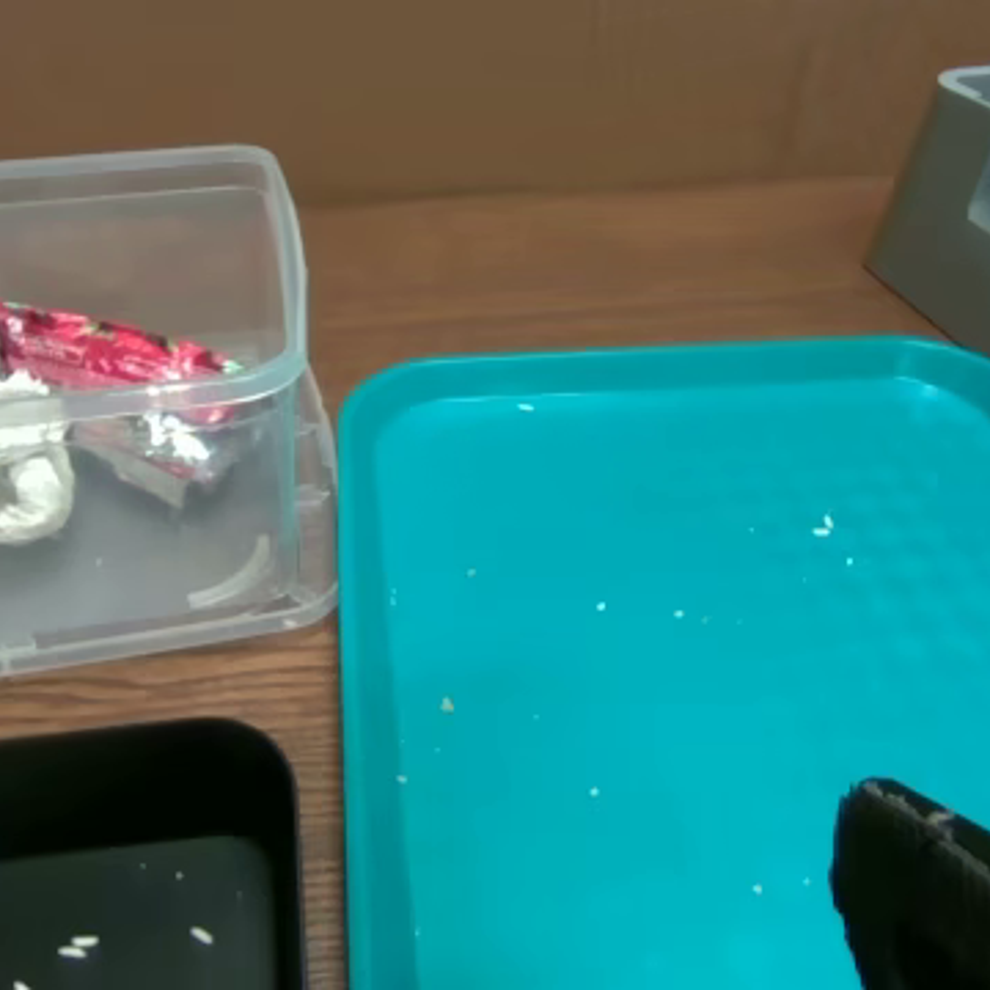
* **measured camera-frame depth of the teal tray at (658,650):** 294 mm.
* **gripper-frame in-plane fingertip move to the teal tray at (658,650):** 81 mm to the right / 102 mm down.
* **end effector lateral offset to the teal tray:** 81 mm to the right.
